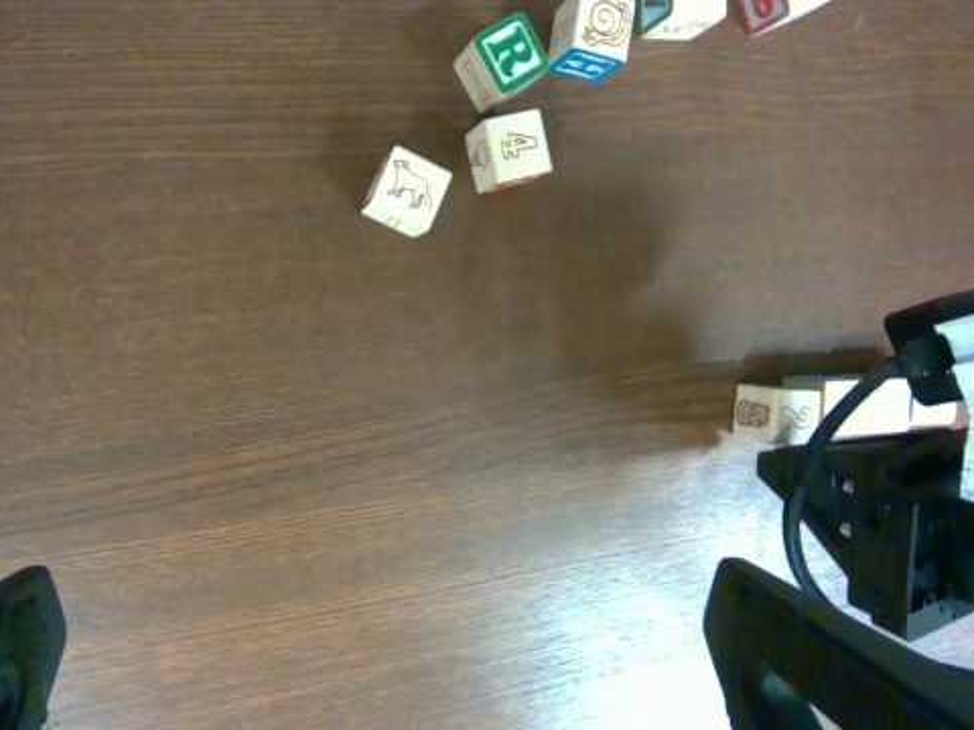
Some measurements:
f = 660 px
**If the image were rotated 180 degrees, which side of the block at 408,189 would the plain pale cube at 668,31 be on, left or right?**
Left.

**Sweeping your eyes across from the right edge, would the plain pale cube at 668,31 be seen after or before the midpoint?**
Before.

